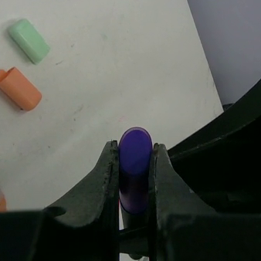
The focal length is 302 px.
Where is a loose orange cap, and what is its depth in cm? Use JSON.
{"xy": [18, 88], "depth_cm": 27.6}
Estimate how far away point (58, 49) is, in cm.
34.2
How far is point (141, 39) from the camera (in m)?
0.482
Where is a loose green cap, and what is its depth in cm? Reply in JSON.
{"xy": [28, 40], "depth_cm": 29.3}
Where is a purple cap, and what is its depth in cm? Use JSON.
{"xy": [135, 155], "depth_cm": 12.8}
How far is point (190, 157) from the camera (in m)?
0.164
